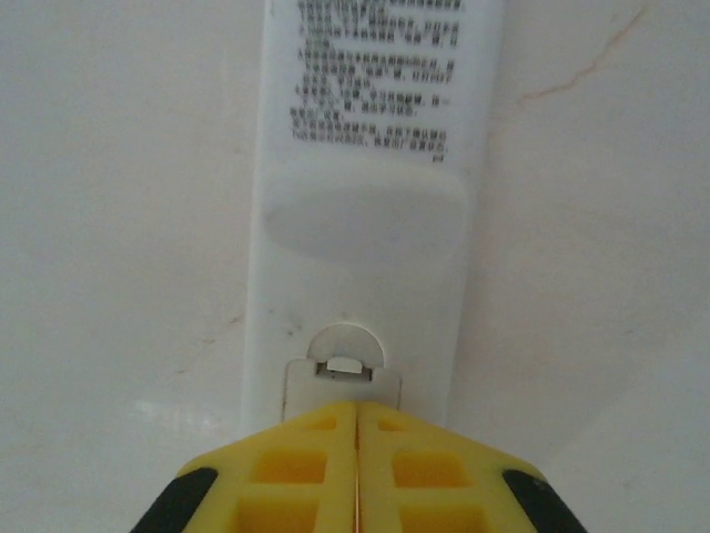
What's the depth of pixel column 699, row 137 in this frame? Give it in centimetres. Roughly is fine. Number only.
10

Checking: how far is pixel column 582, row 333 from pixel column 81, row 514? Give it in centimetres. Roughly is fine. Number only.
15

What's the distance to pixel column 582, row 333 from the camera position? Give it in centimetres. Roughly is fine. Number only.
11

Compute the depth of pixel column 44, row 210 in camera coordinates. Give it in centimetres. Roughly is fine. Number only.
11

Quick check: how far is pixel column 123, row 91 from pixel column 44, row 210? Give it in centimetres. Roughly is fine. Number only.
4

Given pixel column 364, row 232 and pixel column 81, row 514, return the one farther from the camera.
pixel column 81, row 514

What's the depth of pixel column 123, row 91 in this frame? Give it in centimetres. Roughly is fine. Number only.
11

